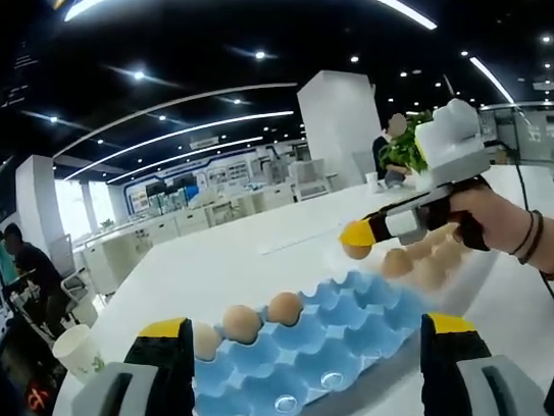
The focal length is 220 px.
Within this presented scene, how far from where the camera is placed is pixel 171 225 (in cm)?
249.5

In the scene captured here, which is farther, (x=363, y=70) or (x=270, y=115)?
(x=270, y=115)

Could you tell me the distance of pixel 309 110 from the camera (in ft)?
12.874

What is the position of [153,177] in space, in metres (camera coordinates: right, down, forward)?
(-3.757, -0.934, 5.747)

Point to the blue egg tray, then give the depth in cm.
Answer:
(314,348), 16.2 cm

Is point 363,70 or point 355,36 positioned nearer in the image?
point 355,36

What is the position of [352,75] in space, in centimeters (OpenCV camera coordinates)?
(134.0, -253.3, 336.4)

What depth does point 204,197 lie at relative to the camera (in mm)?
2902

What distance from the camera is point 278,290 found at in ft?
1.152

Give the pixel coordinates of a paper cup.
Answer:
[78, 350]

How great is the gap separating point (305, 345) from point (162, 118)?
5.047 metres

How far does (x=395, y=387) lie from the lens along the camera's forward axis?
0.372 feet

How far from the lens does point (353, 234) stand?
22.2cm

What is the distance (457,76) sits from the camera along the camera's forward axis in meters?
3.076

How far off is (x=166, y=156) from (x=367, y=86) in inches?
218.72

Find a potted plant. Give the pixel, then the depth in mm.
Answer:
[406,149], 747 mm

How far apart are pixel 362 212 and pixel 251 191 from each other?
2.421 m

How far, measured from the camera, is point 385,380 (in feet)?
0.411

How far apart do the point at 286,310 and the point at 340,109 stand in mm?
3741

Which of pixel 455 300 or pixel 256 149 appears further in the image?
pixel 256 149
